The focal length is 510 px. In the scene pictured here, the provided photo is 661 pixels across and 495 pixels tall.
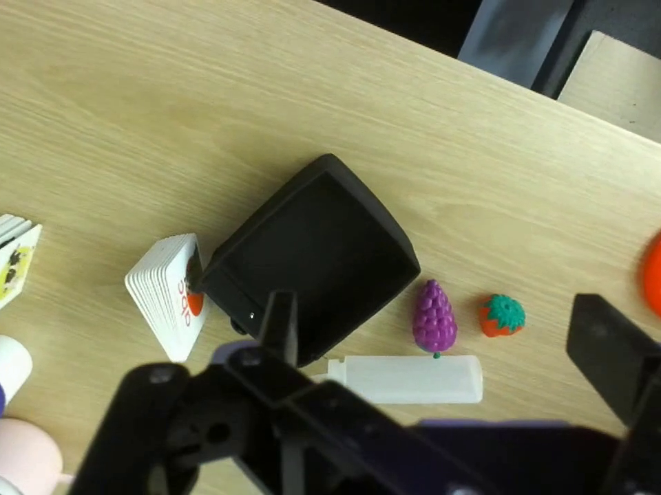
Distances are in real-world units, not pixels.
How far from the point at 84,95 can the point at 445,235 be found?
37.0 cm

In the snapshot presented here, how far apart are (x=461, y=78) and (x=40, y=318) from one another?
501 mm

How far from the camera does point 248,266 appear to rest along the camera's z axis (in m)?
0.528

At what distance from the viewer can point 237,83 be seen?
18.31 inches

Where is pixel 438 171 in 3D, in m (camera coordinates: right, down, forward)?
(0.106, -0.075, 0.494)

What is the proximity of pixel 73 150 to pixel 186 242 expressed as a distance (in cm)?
13.8

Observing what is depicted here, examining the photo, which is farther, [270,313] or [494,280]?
[494,280]

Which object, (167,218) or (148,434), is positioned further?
(167,218)

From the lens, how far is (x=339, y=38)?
1.478ft

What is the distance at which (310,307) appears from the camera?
1.791 feet

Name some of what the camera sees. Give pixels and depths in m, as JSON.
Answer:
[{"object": "strawberry", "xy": [502, 315], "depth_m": 0.509}, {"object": "grape", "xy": [434, 320], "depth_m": 0.515}, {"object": "black box", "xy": [321, 254], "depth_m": 0.524}]

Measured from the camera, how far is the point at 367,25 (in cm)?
44.7

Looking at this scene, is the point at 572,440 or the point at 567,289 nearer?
the point at 572,440

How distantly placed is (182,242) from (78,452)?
337mm

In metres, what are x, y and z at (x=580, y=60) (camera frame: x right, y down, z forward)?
(0.305, -0.229, 0.612)

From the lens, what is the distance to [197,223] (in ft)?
1.687

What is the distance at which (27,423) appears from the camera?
60.0cm

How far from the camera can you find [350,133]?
481mm
